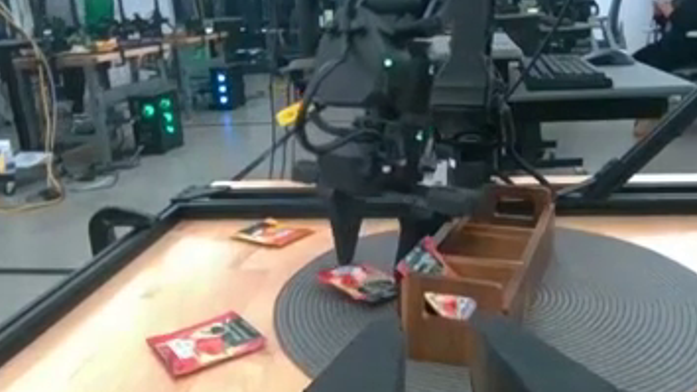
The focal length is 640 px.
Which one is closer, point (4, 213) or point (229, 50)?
point (4, 213)

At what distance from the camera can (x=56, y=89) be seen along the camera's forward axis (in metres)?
4.386

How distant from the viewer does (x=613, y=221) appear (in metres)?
0.702

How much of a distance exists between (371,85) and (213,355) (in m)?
0.233

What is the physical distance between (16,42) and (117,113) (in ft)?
3.000

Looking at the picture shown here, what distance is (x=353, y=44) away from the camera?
489 millimetres

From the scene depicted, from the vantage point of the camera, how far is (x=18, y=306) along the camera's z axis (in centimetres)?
263.0

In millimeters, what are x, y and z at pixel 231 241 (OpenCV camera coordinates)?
(-131, 51, 719)

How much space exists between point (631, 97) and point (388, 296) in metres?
0.841

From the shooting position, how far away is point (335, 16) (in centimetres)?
50.3

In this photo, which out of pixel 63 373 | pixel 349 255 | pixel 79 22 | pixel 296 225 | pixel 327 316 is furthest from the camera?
pixel 79 22

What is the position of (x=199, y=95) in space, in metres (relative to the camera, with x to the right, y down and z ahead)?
(-1.219, -0.820, 5.330)

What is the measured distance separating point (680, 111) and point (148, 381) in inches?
24.13

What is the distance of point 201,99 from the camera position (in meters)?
5.366

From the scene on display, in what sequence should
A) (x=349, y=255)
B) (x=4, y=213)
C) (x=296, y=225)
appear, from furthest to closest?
1. (x=4, y=213)
2. (x=296, y=225)
3. (x=349, y=255)

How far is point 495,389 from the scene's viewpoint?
0.280ft

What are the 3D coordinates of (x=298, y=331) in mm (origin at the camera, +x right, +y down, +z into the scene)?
(-40, 109, 507)

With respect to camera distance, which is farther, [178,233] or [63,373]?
[178,233]

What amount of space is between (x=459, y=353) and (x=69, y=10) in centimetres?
444.3

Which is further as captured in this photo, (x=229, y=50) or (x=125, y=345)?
(x=229, y=50)

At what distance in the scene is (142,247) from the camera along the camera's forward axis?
2.320 feet

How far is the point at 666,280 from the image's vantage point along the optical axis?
546 mm

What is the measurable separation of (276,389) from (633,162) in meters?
0.505
